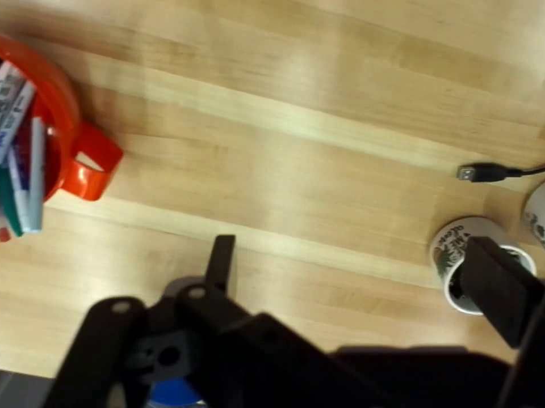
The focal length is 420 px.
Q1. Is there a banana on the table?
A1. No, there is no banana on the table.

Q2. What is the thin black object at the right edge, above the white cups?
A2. A USB cable

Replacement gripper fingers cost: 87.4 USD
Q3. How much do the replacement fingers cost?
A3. 87.4 USD

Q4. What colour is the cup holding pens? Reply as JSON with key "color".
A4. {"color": "red"}

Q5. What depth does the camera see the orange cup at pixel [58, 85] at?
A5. 11.6 inches

